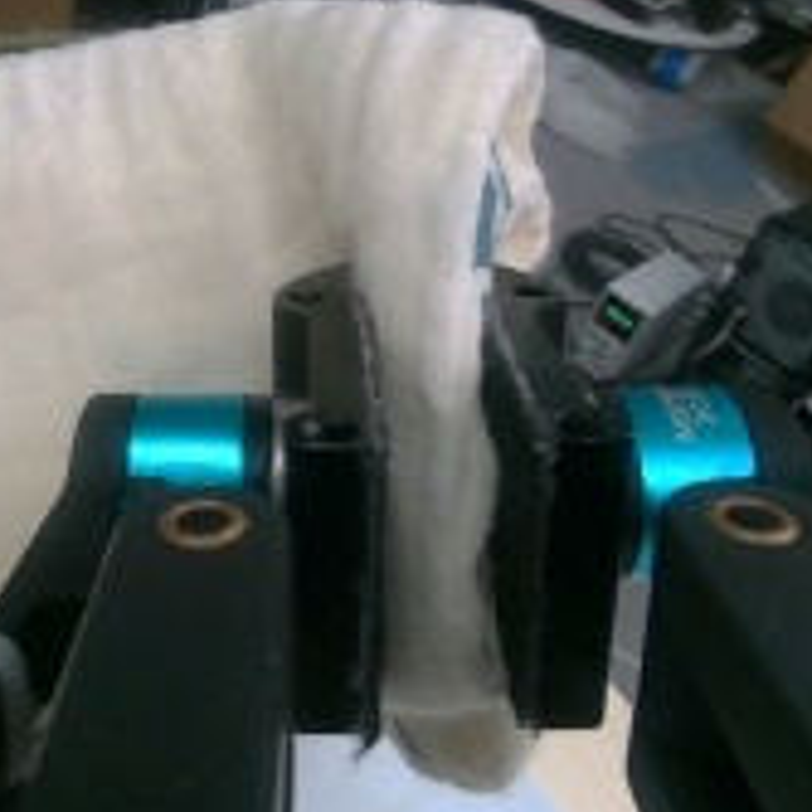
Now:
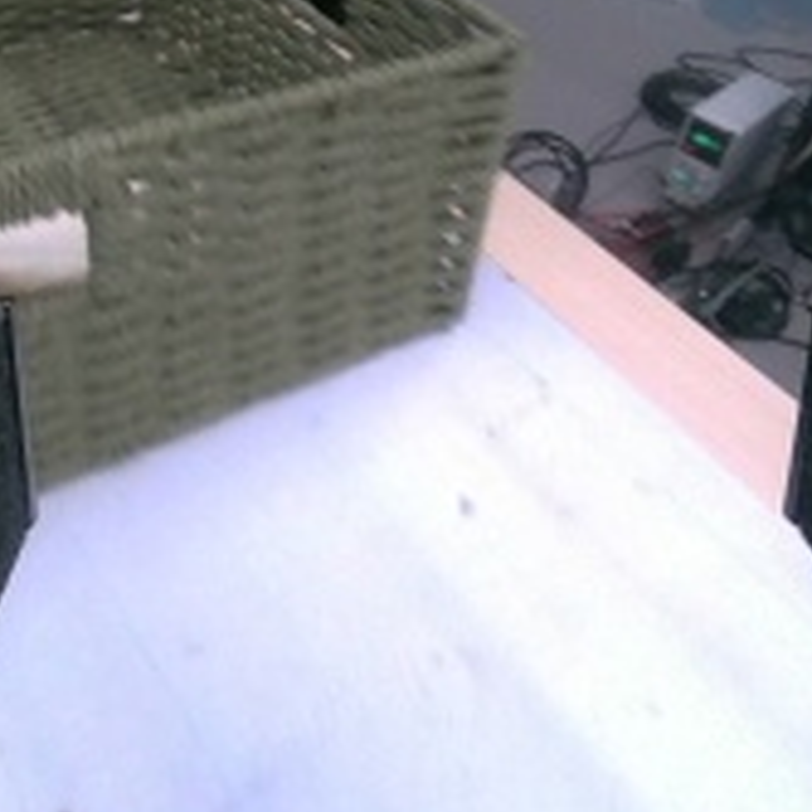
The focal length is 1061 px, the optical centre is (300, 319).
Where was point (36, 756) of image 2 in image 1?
out of view
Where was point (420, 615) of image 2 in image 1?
out of view
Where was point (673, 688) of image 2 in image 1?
out of view
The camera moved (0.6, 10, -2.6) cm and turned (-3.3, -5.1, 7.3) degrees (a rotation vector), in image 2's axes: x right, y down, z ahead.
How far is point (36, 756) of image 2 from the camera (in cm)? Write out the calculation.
Same point in image 1: out of view, so can't triangulate
Depth ≈ 27.4 cm
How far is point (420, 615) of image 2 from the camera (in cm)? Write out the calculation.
Same point in image 1: out of view, so can't triangulate
Depth ≈ 31.6 cm
